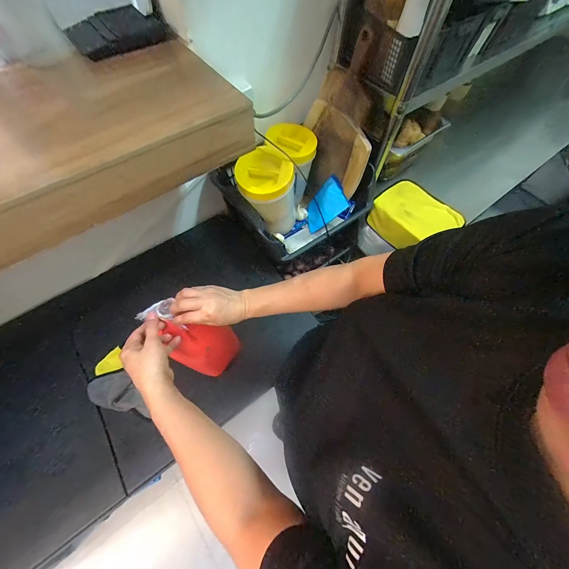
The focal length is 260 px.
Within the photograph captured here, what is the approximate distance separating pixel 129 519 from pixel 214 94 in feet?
5.102

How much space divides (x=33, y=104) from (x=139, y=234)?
0.491 m

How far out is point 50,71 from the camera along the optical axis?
1.658ft

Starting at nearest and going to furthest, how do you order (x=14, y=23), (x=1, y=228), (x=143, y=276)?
(x=1, y=228) → (x=14, y=23) → (x=143, y=276)

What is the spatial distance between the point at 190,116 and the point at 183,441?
51.0cm

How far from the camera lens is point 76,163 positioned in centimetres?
39.0

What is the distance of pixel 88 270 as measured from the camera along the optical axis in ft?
2.951

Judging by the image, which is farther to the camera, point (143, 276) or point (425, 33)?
point (143, 276)

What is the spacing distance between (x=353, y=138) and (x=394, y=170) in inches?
10.10

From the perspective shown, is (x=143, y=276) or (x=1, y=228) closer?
(x=1, y=228)

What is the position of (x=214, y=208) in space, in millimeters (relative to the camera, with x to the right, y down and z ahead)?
(-241, -261, 880)

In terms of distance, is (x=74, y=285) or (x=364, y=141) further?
(x=74, y=285)

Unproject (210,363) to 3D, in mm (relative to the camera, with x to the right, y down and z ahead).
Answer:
(-167, 177, 576)

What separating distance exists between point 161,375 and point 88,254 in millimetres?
758

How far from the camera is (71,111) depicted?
0.457 metres

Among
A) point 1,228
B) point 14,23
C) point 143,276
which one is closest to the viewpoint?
point 1,228

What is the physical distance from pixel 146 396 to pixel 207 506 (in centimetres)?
15.4

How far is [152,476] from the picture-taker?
60.0 centimetres

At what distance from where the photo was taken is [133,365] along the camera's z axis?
37.5 centimetres

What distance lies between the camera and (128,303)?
0.833 metres

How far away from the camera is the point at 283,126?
2.523 ft

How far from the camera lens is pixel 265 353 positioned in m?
0.715

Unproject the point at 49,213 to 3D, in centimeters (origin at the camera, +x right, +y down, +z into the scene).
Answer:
(-37.2, -11.3, 40.5)
